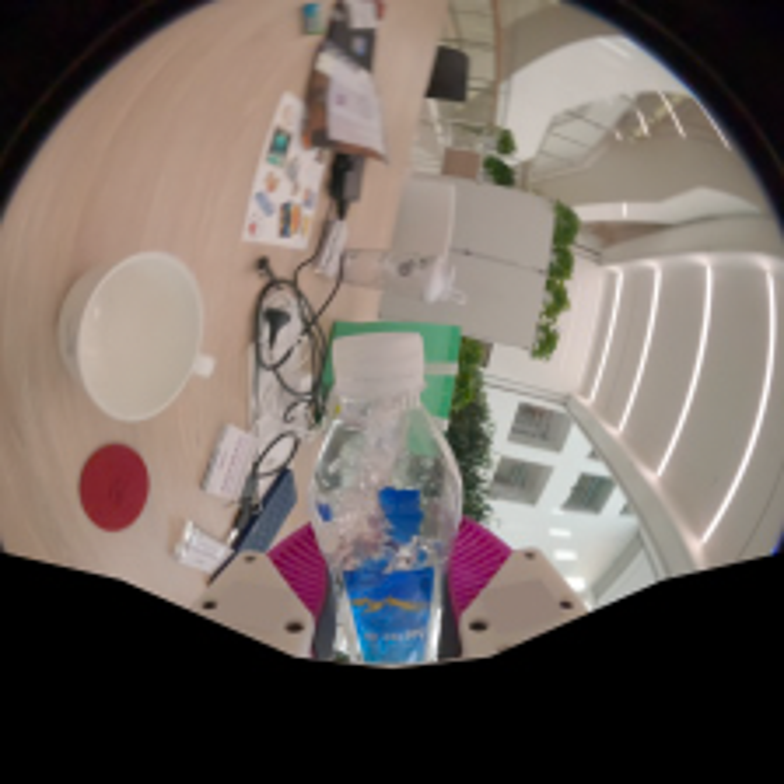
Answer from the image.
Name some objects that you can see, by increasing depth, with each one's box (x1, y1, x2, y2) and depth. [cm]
sticker sheet: [242, 94, 326, 248], 31.3 cm
white card: [203, 427, 259, 500], 34.5 cm
dark blue notebook: [210, 469, 298, 581], 45.1 cm
black cable: [252, 231, 343, 480], 56.1 cm
green box: [322, 322, 462, 427], 56.9 cm
green plant: [553, 203, 581, 248], 229.9 cm
green plant: [483, 154, 514, 186], 240.7 cm
green plant: [550, 248, 574, 280], 249.5 cm
green plant: [542, 276, 570, 322], 261.4 cm
green plant: [532, 322, 560, 360], 275.9 cm
green plant: [444, 340, 494, 522], 445.3 cm

